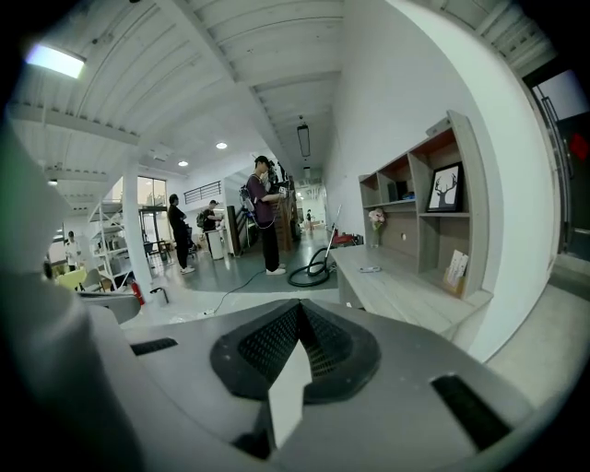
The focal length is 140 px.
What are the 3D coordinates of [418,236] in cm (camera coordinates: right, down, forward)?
(51.9, 1.9, 49.8)

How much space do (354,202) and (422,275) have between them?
4.958 ft

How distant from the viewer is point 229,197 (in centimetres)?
333.2

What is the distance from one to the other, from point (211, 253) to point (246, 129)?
308.2 cm

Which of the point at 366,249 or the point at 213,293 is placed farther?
the point at 213,293

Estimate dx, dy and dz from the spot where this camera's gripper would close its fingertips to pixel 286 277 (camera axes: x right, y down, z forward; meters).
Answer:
(-0.172, 0.549, 1.659)

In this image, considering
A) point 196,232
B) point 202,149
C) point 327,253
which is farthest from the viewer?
point 196,232

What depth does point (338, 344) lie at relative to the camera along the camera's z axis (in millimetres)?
64

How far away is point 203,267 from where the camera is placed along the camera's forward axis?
269.5cm

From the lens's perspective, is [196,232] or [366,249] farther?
[196,232]

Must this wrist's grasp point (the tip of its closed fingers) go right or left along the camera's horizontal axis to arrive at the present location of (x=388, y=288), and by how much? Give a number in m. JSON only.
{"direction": "right", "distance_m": 0.360}

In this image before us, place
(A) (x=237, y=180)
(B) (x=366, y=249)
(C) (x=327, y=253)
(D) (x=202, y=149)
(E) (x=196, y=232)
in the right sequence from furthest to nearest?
1. (E) (x=196, y=232)
2. (A) (x=237, y=180)
3. (D) (x=202, y=149)
4. (C) (x=327, y=253)
5. (B) (x=366, y=249)

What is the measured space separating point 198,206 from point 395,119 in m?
4.893

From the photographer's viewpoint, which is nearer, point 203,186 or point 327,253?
point 327,253

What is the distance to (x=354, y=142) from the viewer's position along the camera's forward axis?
1.394 metres

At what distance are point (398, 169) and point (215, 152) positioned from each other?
13.325 ft

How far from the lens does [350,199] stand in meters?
2.008

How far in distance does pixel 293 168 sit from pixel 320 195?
123.2 cm

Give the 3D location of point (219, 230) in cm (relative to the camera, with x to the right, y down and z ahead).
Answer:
(-208.7, -2.9, 333.7)

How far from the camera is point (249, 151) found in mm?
3388

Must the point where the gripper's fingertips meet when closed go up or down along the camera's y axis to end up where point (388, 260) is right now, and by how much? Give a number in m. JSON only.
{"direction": "down", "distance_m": 0.117}

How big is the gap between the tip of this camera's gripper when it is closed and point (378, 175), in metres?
0.922

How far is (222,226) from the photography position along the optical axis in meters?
3.440

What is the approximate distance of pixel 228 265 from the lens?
270.8cm

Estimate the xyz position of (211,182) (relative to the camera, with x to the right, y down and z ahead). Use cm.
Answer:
(-272.3, -151.4, 374.3)

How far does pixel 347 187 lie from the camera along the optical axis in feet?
6.751

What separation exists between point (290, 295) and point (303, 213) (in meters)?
3.080
